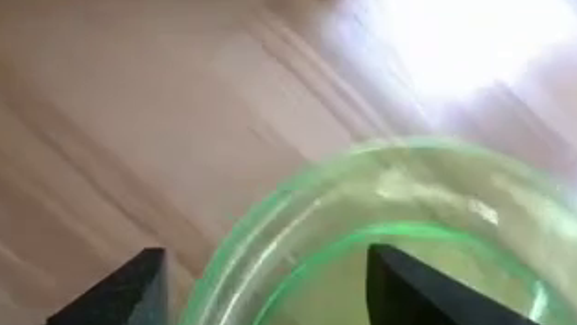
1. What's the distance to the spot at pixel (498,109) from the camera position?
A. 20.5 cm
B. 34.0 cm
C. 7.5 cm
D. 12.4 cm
A. 20.5 cm
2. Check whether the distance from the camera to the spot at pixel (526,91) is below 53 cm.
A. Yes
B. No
A. Yes
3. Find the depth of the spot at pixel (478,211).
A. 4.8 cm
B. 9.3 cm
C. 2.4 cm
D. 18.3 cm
D. 18.3 cm
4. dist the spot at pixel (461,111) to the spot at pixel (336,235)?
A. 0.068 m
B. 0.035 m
A. 0.068 m
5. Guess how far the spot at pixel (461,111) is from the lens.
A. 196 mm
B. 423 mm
A. 196 mm
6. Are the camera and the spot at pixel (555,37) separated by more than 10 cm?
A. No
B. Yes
B. Yes
